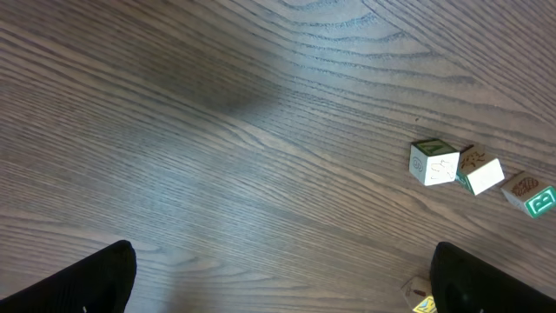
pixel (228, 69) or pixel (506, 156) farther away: Pixel (506, 156)
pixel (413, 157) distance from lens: 27.0 cm
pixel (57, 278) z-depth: 6.8 cm
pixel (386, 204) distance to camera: 30.2 cm
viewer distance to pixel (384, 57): 23.2 cm
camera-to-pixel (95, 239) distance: 27.8 cm
